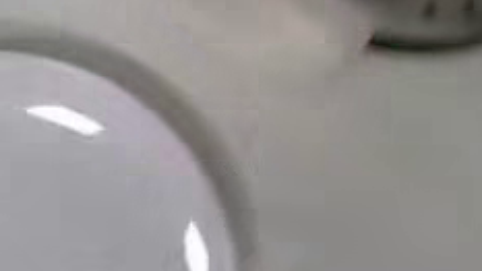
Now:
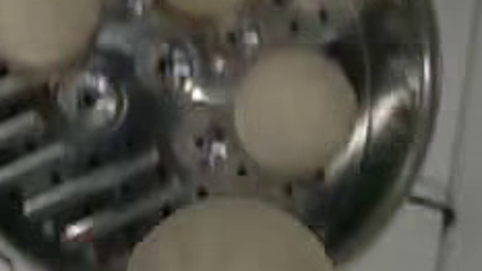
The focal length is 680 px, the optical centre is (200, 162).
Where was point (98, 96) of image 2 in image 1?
out of view
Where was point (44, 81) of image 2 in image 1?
out of view
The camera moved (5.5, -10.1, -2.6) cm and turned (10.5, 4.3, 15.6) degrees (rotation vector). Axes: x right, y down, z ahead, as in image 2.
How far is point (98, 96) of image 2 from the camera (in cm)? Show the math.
Match in image 1: out of view, so can't triangulate
Depth by eye ≈ 40.2 cm
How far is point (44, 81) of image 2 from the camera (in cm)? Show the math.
Match in image 1: out of view, so can't triangulate
Depth by eye ≈ 39.5 cm
